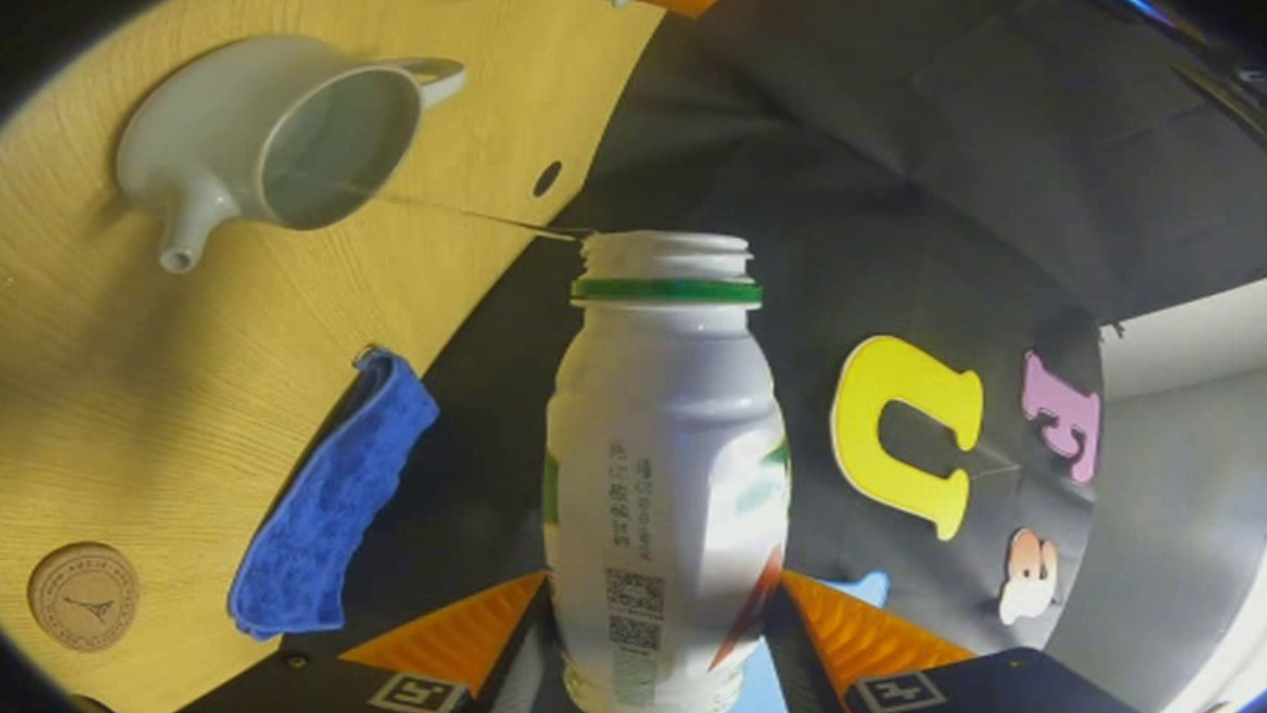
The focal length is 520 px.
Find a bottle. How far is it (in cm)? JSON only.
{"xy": [670, 475], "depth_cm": 9.7}
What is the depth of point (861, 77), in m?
0.693
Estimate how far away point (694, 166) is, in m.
0.714
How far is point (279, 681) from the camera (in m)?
0.067
